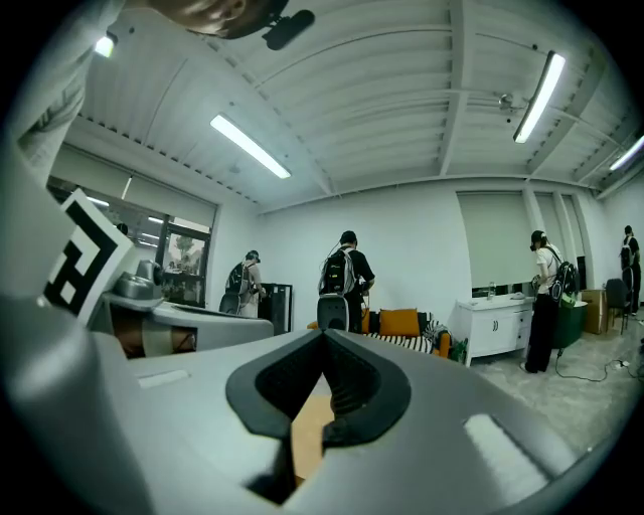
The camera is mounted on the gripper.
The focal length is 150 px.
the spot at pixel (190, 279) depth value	7.5 feet
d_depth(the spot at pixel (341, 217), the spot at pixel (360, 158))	2.2 feet
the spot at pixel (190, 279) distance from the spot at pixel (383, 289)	11.1 feet
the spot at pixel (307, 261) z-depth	9.0 feet
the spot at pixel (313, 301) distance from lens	8.4 feet
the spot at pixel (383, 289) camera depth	7.0 feet
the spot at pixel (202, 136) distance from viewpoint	4.5 feet
